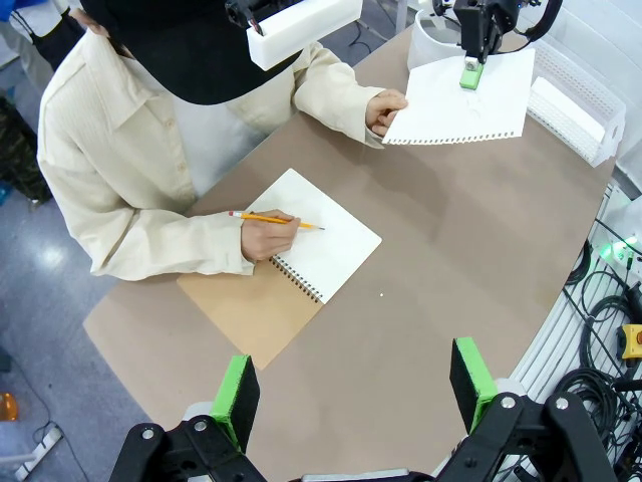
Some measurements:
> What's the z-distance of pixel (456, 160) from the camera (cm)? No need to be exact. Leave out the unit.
63
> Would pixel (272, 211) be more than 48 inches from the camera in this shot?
Nope
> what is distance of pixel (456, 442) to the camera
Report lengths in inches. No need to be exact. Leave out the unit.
19
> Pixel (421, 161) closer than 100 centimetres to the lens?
Yep
